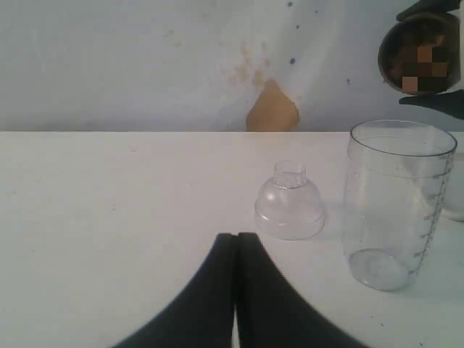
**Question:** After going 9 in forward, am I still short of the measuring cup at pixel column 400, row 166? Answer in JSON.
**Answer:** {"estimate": false}

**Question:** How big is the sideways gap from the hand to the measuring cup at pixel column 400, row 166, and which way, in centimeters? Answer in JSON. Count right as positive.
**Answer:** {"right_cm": 11.1}

